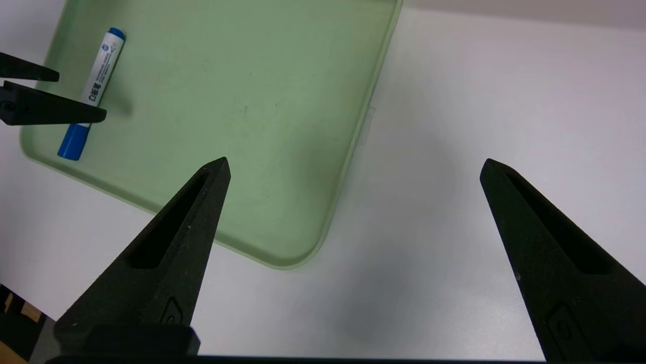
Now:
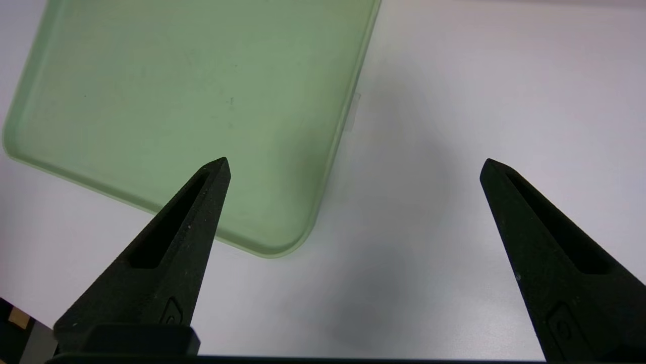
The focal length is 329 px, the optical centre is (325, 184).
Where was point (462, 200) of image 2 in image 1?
[477, 213]
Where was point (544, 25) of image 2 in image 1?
[563, 39]
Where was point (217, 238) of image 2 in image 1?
[231, 245]
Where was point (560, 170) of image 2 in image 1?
[576, 185]
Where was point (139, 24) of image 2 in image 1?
[154, 28]
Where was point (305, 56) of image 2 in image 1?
[321, 65]
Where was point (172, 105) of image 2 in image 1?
[187, 110]
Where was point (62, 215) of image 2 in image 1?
[78, 216]
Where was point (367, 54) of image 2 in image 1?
[383, 64]
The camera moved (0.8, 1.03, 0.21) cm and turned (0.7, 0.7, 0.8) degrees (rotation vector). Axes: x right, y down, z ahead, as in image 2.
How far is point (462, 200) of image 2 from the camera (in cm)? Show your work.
In image 1: (477, 213)
Lens distortion: small
Corrected for the turn = (477, 213) rotated by (-0.7, -0.7, -0.8) degrees = (473, 215)
Parallax in y = 215 - 200 = 15 px
Pixels from centre = 215 - 184 = 31 px
Depth = (focal length * move down - pixels from centre * move ahead) / parallax = (329 * 1.03 - 31 * 0.21) / 15 = (338.87 - 6.51) / 15 = 332.36 / 15 = 22.2 cm
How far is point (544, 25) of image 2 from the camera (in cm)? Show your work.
In image 1: (563, 39)
Lens distortion: small
Corrected for the turn = (563, 39) rotated by (-0.7, -0.7, -0.8) degrees = (554, 42)
Parallax in y = 42 - 25 = 17 px
Pixels from centre = 42 - 184 = -142 px
Depth = (focal length * move down - pixels from centre * move ahead) / parallax = (329 * 1.03 - (-142) * 0.21) / 17 = (338.87 - (-29.82)) / 17 = 368.69 / 17 = 21.7 cm
